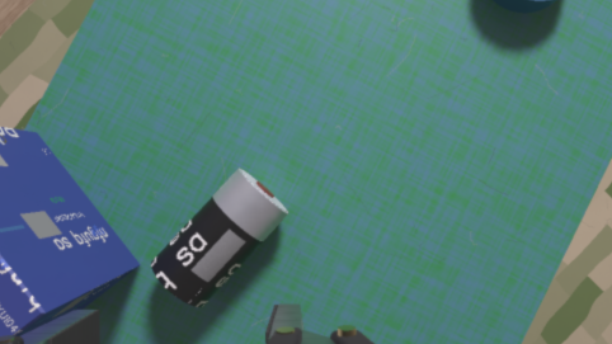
[request] What direction, left or right, puts the gripper in line with the box seen at x=39, y=238?
[reply] left
[request] Which way is the point at x=446, y=15, left or right of the gripper jaws?
[reply] right
[request] What's the fingertip-to-target distance if the target is the battery? Roughly is fine.
[reply] 7 cm
[request] if the hand moves 2 cm straight ahead, does it still fall short of the box seen at x=39, y=238
[reply] yes
[request] In the picture from the camera on the wrist, what's the up/down difference between the box seen at x=39, y=238 and the gripper's direction line? Roughly is fine.
[reply] up 3 cm
[request] wrist camera vertical offset from the tool axis to the point at x=446, y=15
Roughly is fine.
[reply] up 14 cm
[request] From this vantage point, how far off is the point at x=446, y=15? Roughly is fine.
[reply] 26 cm
